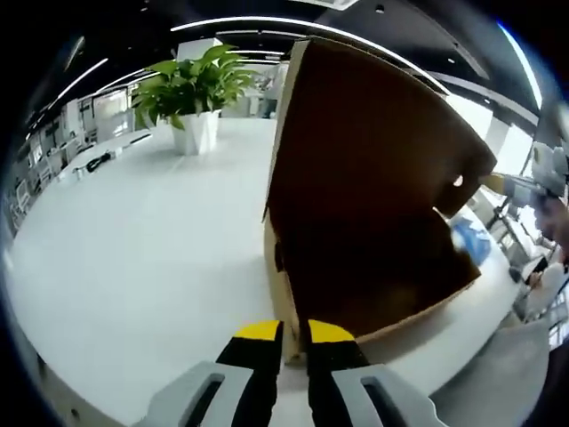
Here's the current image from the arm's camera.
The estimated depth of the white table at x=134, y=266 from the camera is 19.8 cm.
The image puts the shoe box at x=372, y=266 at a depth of 24.9 cm.
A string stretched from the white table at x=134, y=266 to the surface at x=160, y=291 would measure 6.9 cm.
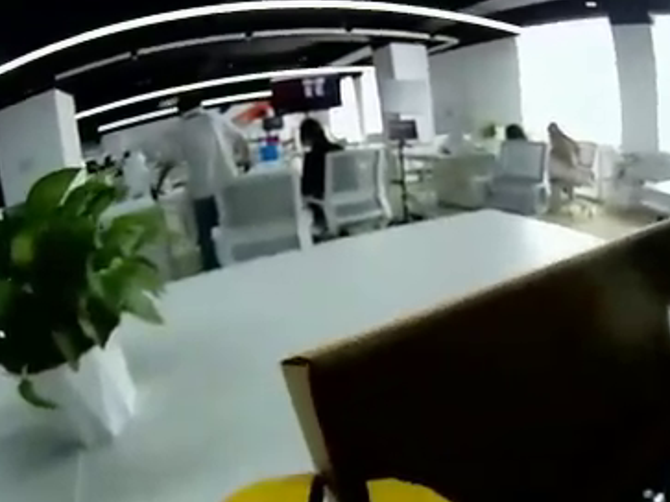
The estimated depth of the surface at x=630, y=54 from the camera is 304.0 cm.
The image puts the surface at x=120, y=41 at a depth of 367.3 cm.
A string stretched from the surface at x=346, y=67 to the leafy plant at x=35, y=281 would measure 636.3 cm.
